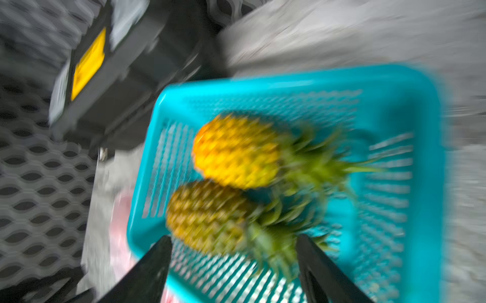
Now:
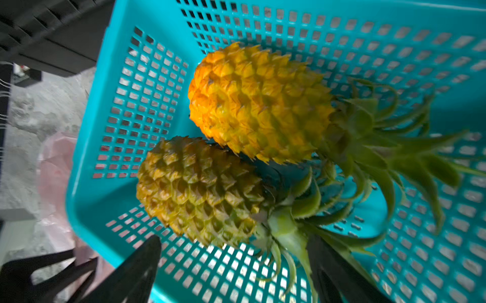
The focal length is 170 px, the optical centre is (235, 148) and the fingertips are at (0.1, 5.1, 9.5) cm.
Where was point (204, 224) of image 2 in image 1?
[205, 236]
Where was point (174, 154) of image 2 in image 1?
[187, 191]
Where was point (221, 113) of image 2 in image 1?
[209, 160]
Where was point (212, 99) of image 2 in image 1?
[203, 153]
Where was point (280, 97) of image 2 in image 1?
[240, 143]
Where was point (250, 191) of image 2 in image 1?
[236, 208]
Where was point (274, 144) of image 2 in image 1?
[242, 174]
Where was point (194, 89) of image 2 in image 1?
[194, 148]
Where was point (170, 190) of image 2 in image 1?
[185, 215]
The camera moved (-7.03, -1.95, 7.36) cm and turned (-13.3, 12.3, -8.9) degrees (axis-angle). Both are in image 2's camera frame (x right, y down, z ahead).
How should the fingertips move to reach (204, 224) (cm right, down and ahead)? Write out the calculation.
Match in image 1: (205, 236)
Lens distortion: small
Without the rotation = (205, 236) rotated by (13.3, -12.3, 8.9) degrees = (159, 187)
Disparity in x = 159 - 204 = -45 px
Pixels from centre = 159 - 235 = -76 px
Depth = (focal length * move right - pixels from centre * move ahead) / disparity = (170 * (-7.03) - (-76) * 7.36) / (-45) = (-1195.1 - (-559.36)) / (-45) = -635.74 / (-45) = 14.1 cm
Right of the camera ~ -2.6 cm
Down from the camera ~ 5.9 cm
Offset = (right, down, depth) - fingertips = (-2.6, 5.9, 14.1) - (0.1, 5.1, 9.5) = (-2.7, 0.8, 4.6) cm
Between the fingers? no
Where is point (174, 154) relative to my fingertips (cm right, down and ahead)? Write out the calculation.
Match in image 1: (187, 191)
Lens distortion: small
Without the rotation = (187, 191) rotated by (13.3, -12.3, 8.9) degrees = (143, 141)
Disparity in x = 143 - 174 = -31 px
Pixels from centre = 143 - 235 = -92 px
Depth = (focal length * move right - pixels from centre * move ahead) / disparity = (170 * (-7.03) - (-92) * 7.36) / (-31) = (-1195.1 - (-677.12)) / (-31) = -517.98 / (-31) = 16.7 cm
Right of the camera = (x - centre x) * depth / focal length = (174 - 235) * 16.7 / 170 = -6.0 cm
Down from the camera = (y - centre y) * depth / focal length = (154 - 148) * 16.7 / 170 = 0.6 cm
Offset = (right, down, depth) - fingertips = (-6.0, 0.6, 16.7) - (0.1, 5.1, 9.5) = (-6.1, -4.5, 7.2) cm
Between the fingers? no
